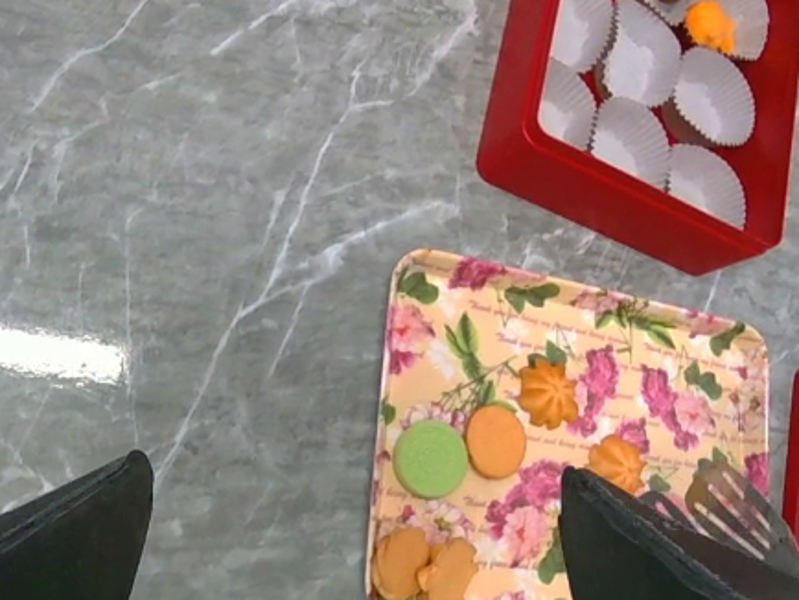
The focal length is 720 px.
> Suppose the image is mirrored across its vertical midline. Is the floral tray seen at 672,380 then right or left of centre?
left
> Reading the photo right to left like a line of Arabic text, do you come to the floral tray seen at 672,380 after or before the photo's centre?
before
